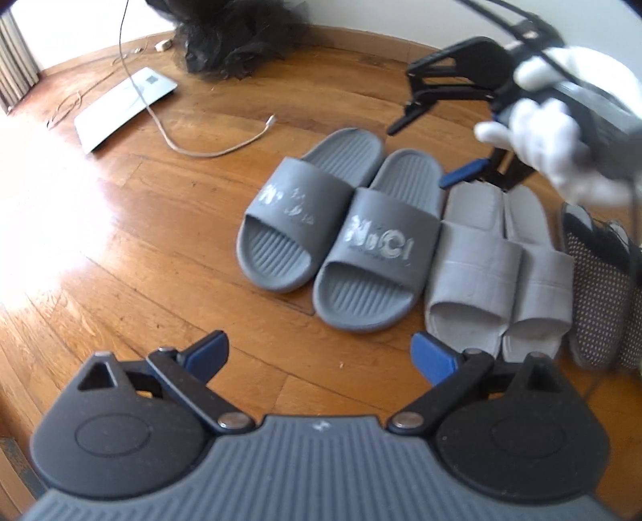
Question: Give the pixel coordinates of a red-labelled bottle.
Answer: not in frame

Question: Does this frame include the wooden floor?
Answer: yes

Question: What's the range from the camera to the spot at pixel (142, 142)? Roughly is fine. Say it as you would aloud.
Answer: three hundred ninety millimetres

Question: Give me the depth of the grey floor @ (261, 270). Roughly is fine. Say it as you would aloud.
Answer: not in the image

